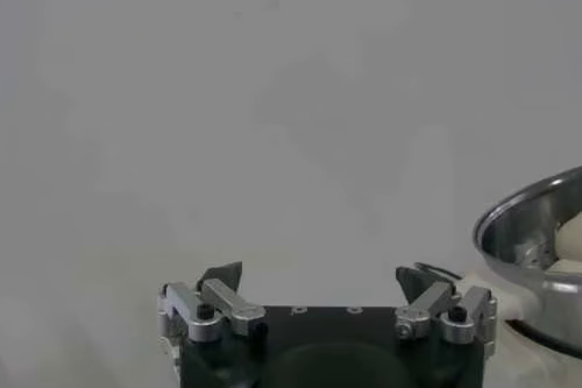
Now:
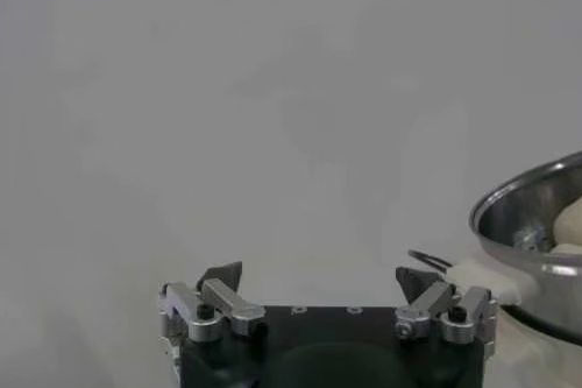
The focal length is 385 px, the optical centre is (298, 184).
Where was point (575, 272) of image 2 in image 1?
[575, 289]
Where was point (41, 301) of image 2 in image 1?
[51, 316]
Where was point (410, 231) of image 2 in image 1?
[413, 243]
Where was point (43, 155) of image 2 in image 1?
[53, 173]
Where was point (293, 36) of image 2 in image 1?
[297, 55]
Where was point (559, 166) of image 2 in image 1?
[558, 181]
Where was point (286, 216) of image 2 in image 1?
[292, 230]
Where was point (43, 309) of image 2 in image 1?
[53, 324]
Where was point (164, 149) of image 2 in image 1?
[172, 166]
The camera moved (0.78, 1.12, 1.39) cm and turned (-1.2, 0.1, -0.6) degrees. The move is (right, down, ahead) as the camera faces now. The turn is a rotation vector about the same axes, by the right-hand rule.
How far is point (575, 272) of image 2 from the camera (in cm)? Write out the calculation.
In image 1: (575, 289)
Lens distortion: small
Without the rotation = (575, 289) rotated by (1.2, -0.1, 0.6) degrees = (571, 283)
Parallax in y = 283 - 272 = 11 px
Pixels from centre = 283 - 184 = 99 px
Depth = (focal length · move down - pixels from centre · move ahead) / parallax = (385 · 1.12 - 99 · 1.39) / 11 = (431.2 - 137.61) / 11 = 293.59 / 11 = 26.7 cm
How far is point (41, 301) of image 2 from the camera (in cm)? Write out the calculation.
In image 1: (51, 316)
Lens distortion: small
Without the rotation = (51, 316) rotated by (1.2, -0.1, 0.6) degrees = (50, 305)
Parallax in x = 50 - 41 = 9 px, too small to triangulate
Depth by eye ≈ 66.9 cm
